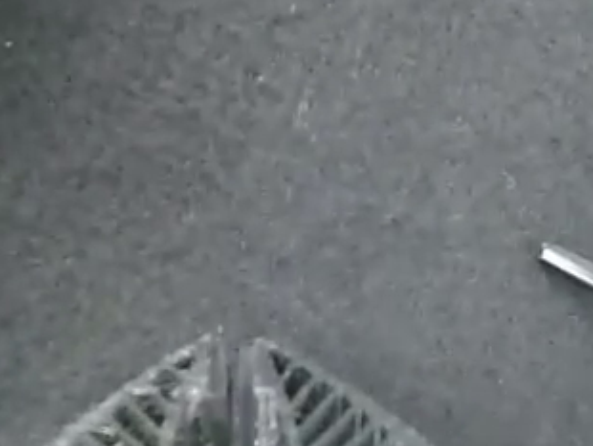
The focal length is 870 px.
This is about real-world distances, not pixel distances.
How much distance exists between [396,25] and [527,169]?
0.04m

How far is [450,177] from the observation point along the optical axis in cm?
16.5

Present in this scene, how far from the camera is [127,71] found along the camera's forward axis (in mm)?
158

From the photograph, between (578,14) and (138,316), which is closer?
(138,316)

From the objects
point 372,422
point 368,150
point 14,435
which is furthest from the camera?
point 368,150

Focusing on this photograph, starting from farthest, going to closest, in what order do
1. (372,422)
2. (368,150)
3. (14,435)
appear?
(368,150) > (14,435) > (372,422)

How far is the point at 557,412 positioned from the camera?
15.7 cm

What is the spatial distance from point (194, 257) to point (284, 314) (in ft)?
0.06

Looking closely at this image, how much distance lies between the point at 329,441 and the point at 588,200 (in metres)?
0.09

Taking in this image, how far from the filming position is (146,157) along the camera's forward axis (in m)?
0.15

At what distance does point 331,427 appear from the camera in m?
0.11

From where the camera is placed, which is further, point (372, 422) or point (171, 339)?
point (171, 339)

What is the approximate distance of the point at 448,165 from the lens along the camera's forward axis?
0.543ft

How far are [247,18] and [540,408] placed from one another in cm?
9.0

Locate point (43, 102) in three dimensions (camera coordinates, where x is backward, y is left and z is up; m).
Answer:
(-0.153, 0.044, 0.021)

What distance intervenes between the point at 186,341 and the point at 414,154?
5.6cm

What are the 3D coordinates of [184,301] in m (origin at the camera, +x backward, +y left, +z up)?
(-0.149, 0.019, -0.013)

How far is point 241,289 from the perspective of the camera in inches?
5.95

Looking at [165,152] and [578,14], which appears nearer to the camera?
[165,152]

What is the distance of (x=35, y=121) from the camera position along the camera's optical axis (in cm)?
15.2

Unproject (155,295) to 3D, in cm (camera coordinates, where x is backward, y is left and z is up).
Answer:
(-14.8, 2.4, -1.2)

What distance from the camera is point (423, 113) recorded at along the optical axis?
167mm
